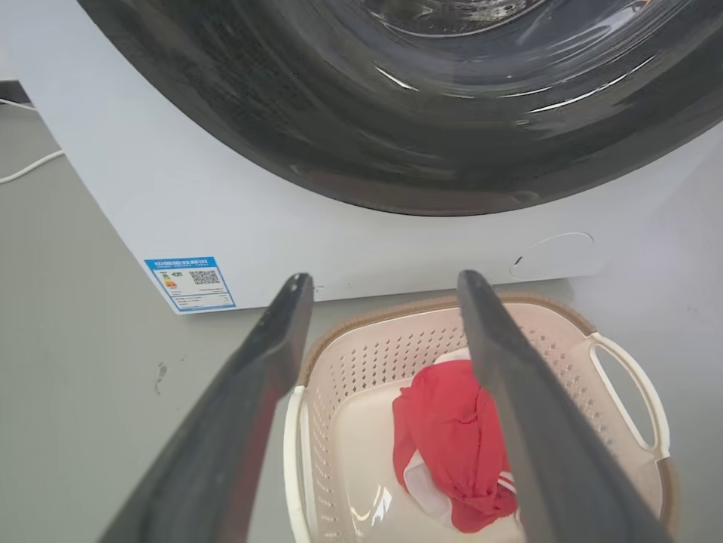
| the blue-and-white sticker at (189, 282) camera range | 44.2 centimeters |
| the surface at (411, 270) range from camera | 48.0 centimeters |
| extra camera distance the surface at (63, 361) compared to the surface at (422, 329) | 9.7 centimeters |
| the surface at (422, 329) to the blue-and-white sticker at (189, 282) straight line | 27.3 centimeters |
